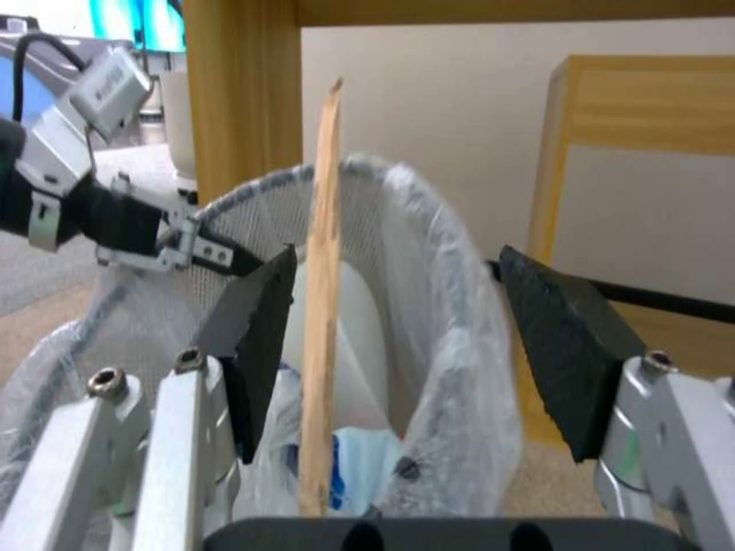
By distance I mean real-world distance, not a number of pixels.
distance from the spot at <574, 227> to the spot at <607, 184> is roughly 4.9 in
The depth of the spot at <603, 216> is 42.8 in.
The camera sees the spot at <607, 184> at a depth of 41.9 in.
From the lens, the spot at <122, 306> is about 9.4 in away.
